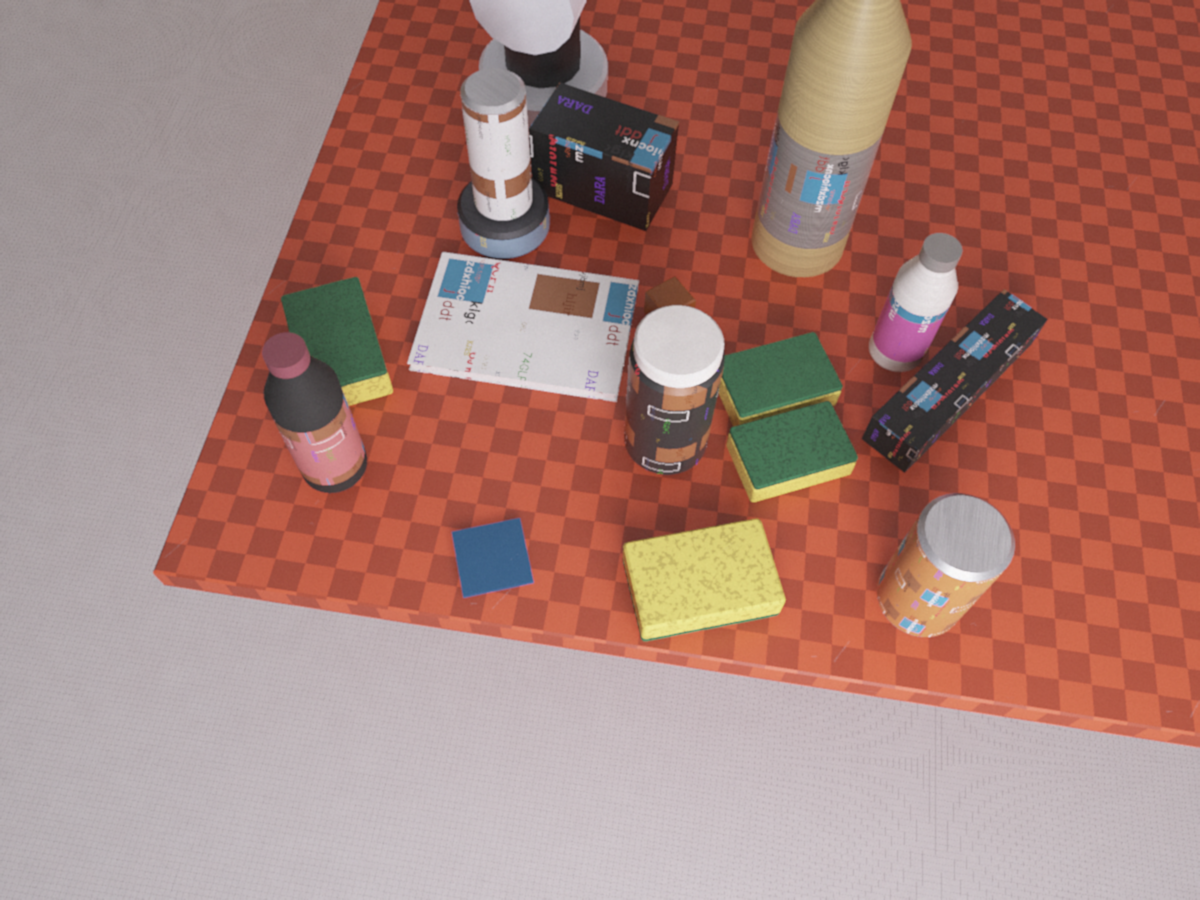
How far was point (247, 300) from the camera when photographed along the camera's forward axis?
1.933 metres

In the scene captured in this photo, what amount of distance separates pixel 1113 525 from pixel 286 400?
65.8 centimetres

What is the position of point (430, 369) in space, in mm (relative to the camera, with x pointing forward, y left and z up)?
(906, 148, 70)

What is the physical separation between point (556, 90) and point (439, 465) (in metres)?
0.373

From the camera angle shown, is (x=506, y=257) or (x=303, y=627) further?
(x=303, y=627)

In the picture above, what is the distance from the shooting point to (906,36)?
76.9 centimetres

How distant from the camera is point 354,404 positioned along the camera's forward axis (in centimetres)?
89.2

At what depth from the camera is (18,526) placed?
5.590ft

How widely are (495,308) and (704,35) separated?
0.431m

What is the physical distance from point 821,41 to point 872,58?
0.039 metres

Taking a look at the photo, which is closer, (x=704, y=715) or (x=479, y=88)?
(x=479, y=88)

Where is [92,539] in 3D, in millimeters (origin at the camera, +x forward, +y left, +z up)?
(1694, 828, -146)

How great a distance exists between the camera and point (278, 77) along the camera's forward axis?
2222mm

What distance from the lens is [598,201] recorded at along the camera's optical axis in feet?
3.225

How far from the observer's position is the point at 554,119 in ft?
3.106

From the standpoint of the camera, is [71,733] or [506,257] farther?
[71,733]

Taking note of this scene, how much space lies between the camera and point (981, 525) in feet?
2.328
